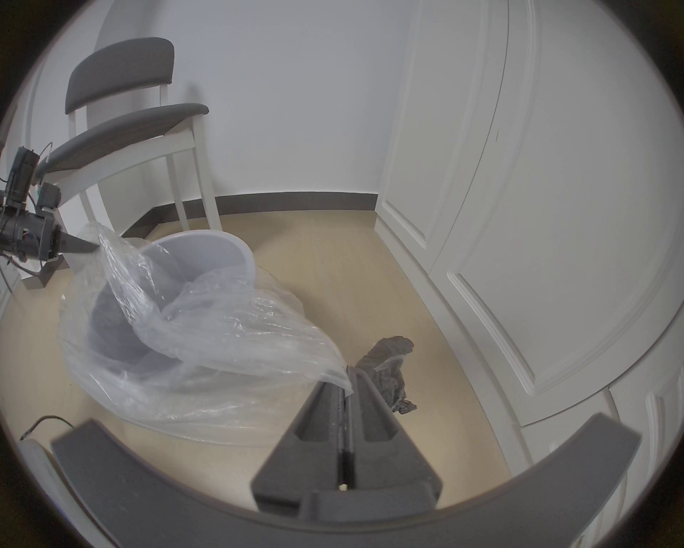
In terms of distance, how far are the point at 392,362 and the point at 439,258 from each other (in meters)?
0.298

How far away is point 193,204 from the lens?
68.0cm

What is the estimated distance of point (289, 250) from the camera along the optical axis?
2.006ft

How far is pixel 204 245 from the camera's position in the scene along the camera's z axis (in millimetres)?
228

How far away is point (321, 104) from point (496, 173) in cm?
68.5

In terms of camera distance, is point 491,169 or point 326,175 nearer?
point 491,169

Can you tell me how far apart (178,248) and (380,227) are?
26.27 inches

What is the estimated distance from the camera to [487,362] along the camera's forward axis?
0.884 ft

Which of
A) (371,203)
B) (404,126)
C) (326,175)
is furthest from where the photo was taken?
(371,203)

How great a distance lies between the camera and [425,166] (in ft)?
1.347

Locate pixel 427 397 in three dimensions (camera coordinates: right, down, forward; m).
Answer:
(0.169, 0.242, 0.304)

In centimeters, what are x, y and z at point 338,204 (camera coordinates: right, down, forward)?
(-1.3, -34.4, 87.9)

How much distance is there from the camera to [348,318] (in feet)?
1.426

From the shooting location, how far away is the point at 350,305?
46.5 centimetres

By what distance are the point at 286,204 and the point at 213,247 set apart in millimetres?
660

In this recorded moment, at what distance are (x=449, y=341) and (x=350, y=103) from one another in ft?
2.942

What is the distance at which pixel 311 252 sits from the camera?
2.012 ft

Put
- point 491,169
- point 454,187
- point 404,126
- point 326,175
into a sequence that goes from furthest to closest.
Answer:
point 326,175
point 404,126
point 454,187
point 491,169

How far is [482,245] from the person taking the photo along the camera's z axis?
0.287 meters

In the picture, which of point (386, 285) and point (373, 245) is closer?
point (386, 285)

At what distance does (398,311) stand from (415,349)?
11.0 centimetres

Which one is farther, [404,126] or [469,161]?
[404,126]

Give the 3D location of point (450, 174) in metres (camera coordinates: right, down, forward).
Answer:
(0.237, -0.217, 0.335)
